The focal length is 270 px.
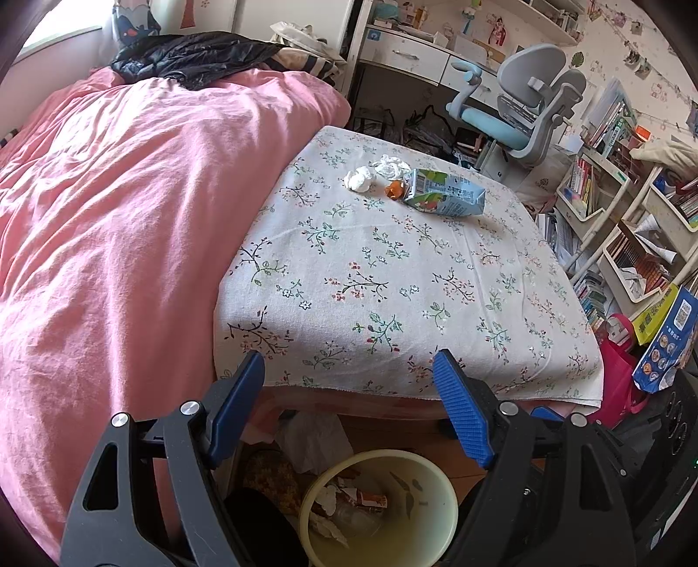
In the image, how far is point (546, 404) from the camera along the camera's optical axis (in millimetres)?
305

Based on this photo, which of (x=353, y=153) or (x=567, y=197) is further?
(x=567, y=197)

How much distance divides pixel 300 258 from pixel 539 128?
3.123 feet

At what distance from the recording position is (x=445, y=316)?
24.3 cm

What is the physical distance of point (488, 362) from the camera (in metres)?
0.221

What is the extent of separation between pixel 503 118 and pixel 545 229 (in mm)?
502

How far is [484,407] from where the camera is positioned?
73 mm

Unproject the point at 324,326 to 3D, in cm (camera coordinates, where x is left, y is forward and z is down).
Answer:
(1.8, 20.5, 3.2)

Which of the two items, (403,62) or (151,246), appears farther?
(403,62)

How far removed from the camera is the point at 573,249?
2.648ft

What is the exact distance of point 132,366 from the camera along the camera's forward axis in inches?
5.00

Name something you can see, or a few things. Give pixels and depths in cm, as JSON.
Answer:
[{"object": "floral cloth", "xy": [392, 284], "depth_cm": 25.4}, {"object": "orange scrap", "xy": [394, 189], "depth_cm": 35.6}, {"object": "crumpled carton", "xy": [444, 199], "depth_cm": 34.9}, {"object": "yellow bin", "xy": [444, 501], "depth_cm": 26.9}]

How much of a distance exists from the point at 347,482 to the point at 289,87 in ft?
3.012

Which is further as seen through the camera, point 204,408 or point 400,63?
point 400,63

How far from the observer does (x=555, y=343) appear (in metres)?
0.252

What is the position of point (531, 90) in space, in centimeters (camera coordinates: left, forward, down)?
(-63.7, 57.8, -66.9)

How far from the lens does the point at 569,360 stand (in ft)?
0.784

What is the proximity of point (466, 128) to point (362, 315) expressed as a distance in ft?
6.258
